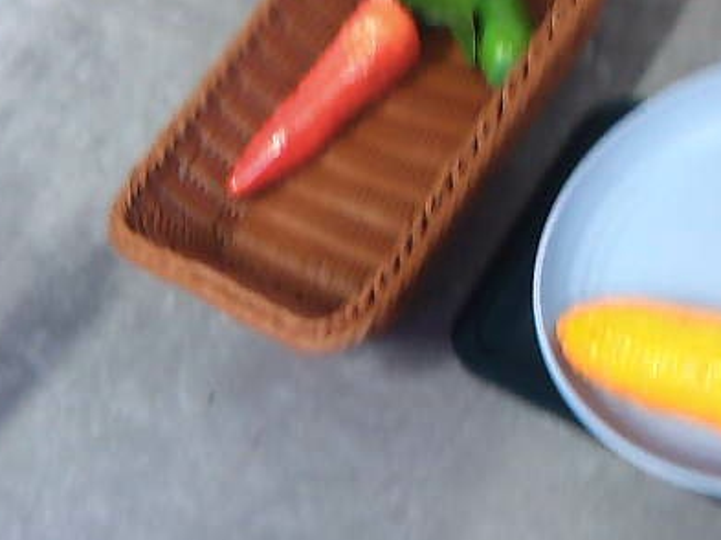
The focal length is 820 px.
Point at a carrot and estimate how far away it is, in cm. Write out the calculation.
Location: (373, 48)
Edge pixels: (264, 187), (405, 11)
Apparent span = sqrt((405 - 264)^2 + (187 - 11)^2) = 226 px
Real span ≈ 12.4 cm
Depth = focal length * real span / apparent span = 820 * 12.4 / 226 = 45.0 cm
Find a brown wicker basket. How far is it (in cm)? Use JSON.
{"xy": [312, 259], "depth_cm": 45.3}
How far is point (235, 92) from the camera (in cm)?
46.9
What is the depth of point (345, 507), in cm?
39.5
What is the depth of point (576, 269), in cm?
38.3
